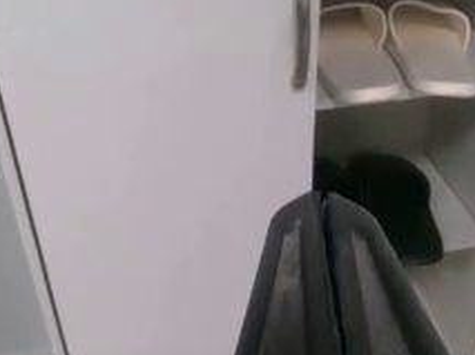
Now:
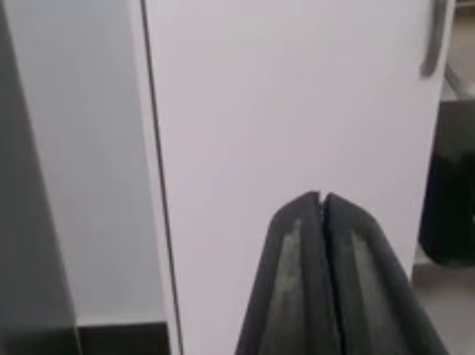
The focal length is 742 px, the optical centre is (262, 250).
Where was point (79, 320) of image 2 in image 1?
out of view
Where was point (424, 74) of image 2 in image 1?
[296, 87]
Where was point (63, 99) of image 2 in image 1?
out of view
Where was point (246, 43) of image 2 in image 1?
[103, 68]
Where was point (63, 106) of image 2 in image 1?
out of view
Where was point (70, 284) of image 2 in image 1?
out of view
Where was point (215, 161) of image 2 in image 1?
[86, 194]
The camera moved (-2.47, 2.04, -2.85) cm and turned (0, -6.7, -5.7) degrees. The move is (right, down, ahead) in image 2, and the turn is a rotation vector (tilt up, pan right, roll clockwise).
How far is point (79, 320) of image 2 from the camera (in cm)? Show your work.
In image 1: out of view, so can't triangulate
Depth by eye ≈ 109.6 cm
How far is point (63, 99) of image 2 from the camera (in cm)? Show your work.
In image 1: out of view, so can't triangulate
Depth by eye ≈ 86.9 cm
